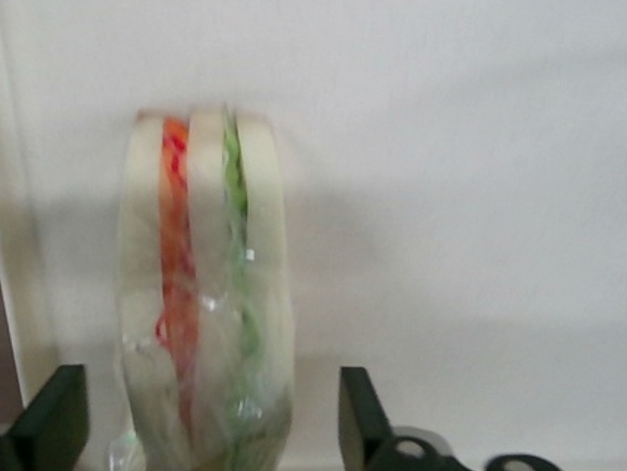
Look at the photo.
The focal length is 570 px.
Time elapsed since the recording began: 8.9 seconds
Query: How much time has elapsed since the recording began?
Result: The elapsed time is 8.9 seconds.
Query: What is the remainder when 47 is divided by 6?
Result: Five
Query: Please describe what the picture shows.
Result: The picture shows a sandwich with red and green fillings in clear wrapping against a plain whitish surface.
Query: distance from camera to the spot located at (488, 66)?
Result: 193 mm.
Query: Please estimate how far the sandwich located at (202, 283) lies from the spot at pixel (98, 47).
Result: 96 mm.
Query: What's the camera depth reading for the sandwich located at (202, 283)?
Result: 160 mm.
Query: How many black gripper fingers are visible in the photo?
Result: Two black gripper fingers are visible.
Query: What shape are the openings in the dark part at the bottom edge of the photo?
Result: The openings are rounded.
